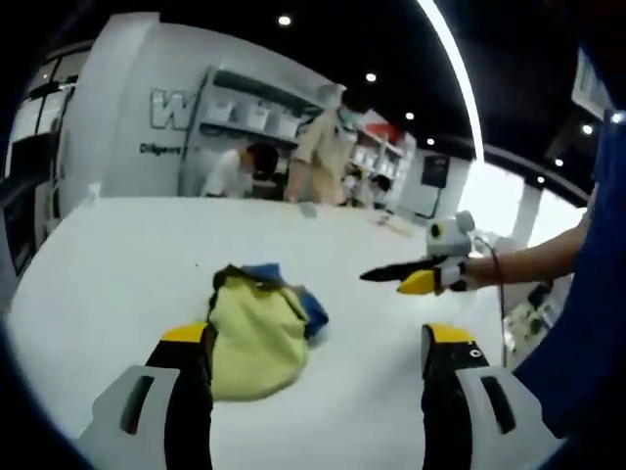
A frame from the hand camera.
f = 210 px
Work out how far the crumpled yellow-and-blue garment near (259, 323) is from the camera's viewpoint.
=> 0.2 m
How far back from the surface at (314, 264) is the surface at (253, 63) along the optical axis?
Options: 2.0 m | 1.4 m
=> 1.4 m
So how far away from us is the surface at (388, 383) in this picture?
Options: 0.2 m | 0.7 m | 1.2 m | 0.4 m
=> 0.2 m
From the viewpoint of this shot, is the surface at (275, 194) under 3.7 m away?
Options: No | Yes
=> Yes
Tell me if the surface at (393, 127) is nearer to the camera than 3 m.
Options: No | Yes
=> No
